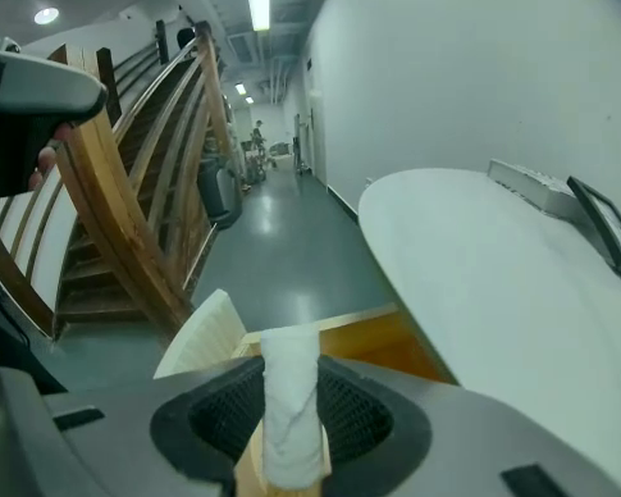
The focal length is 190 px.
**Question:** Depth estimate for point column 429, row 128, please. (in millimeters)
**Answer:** 706 mm, roughly.

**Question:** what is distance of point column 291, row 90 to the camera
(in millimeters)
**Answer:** The camera is 3093 mm from point column 291, row 90.

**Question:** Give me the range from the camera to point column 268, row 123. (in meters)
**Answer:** Depth: 3.776 m.

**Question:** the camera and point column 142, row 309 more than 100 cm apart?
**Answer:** no

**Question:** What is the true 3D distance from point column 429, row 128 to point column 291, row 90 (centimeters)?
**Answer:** Somewhere around 352.1 cm.

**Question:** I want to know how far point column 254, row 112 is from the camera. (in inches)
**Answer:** Around 141.0 in.

